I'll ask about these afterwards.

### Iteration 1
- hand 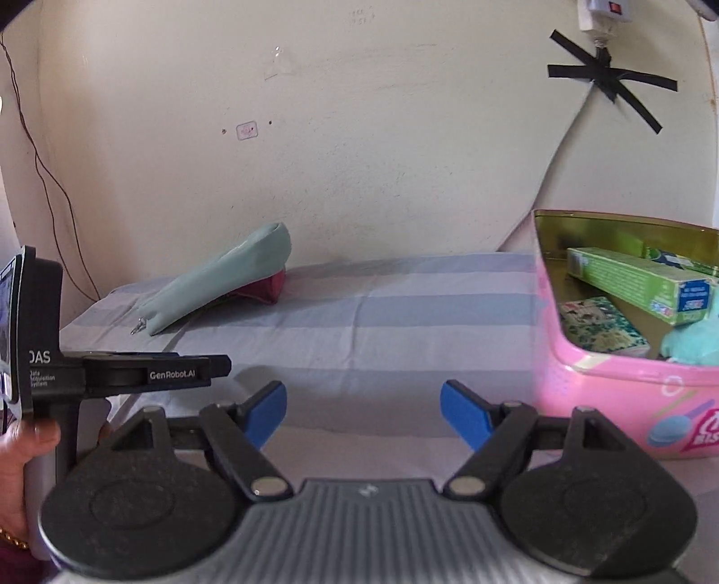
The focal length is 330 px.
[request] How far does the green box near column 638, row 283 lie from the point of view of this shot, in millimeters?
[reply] 208mm
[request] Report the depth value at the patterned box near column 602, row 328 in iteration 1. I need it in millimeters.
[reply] 205mm

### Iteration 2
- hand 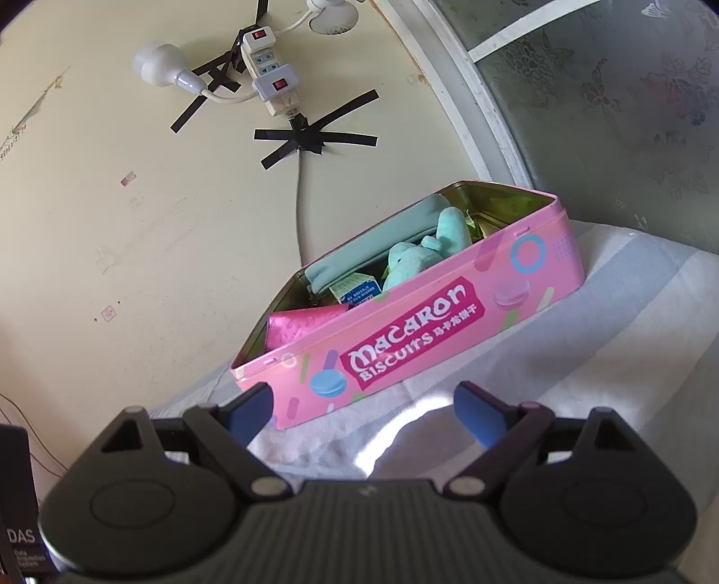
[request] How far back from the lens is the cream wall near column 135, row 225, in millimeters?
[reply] 464mm
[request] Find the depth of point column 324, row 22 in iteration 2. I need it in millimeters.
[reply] 323mm
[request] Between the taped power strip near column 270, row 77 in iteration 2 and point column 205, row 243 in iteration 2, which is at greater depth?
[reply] point column 205, row 243 in iteration 2
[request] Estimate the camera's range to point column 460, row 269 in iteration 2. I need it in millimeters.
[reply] 209mm
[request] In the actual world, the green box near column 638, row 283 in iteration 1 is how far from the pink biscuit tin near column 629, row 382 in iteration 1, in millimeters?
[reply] 160mm
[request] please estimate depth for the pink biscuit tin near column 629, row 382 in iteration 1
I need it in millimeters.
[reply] 106mm
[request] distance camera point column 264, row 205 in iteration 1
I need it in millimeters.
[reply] 421mm
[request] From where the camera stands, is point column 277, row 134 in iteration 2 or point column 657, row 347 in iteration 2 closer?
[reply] point column 657, row 347 in iteration 2
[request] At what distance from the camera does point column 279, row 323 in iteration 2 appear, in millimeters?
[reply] 292mm
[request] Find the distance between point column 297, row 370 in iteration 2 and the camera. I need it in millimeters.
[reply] 235mm
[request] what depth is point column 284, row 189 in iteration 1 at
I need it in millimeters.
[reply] 408mm
